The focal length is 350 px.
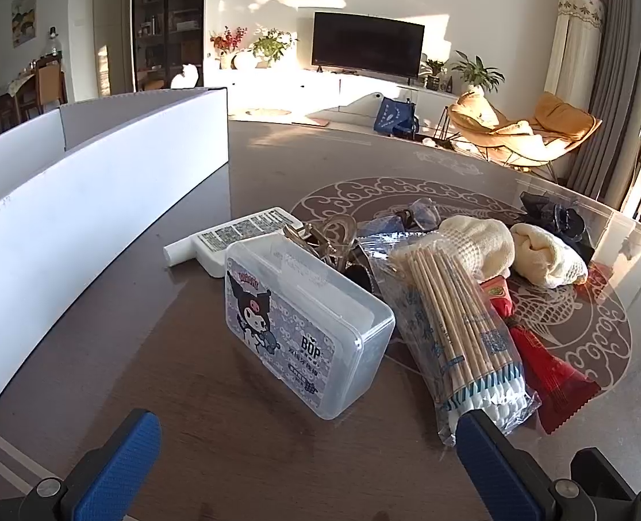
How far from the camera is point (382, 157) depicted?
1.759 feet

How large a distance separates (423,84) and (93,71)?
385.9 centimetres

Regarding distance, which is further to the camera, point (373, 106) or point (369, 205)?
point (373, 106)

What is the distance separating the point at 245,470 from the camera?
14.6cm

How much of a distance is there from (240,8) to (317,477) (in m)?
3.50

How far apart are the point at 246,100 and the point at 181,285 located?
9.890 feet

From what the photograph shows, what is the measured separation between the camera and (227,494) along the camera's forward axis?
0.13 meters

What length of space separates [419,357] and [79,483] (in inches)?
7.06

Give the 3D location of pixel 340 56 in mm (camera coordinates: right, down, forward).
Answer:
(185, -1762, 2677)

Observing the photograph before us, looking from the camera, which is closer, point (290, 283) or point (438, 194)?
point (290, 283)

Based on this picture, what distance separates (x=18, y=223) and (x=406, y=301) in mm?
249

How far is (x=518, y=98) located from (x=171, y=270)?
3215 millimetres

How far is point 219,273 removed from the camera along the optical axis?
260mm

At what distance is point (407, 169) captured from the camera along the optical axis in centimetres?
50.0

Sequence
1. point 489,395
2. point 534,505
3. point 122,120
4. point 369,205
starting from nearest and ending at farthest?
1. point 534,505
2. point 489,395
3. point 369,205
4. point 122,120

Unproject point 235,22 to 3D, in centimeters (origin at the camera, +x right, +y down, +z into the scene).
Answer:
(-72.9, -220.9, 264.8)

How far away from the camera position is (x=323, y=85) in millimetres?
2697

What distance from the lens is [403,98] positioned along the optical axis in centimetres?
261.3

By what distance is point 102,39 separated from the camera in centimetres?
324.5

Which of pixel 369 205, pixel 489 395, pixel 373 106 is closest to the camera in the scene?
pixel 489 395

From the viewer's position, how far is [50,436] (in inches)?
5.48

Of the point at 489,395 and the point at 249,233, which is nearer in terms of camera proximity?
the point at 489,395

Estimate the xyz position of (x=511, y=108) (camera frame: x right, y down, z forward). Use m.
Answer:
(1.641, -1.363, 2.552)
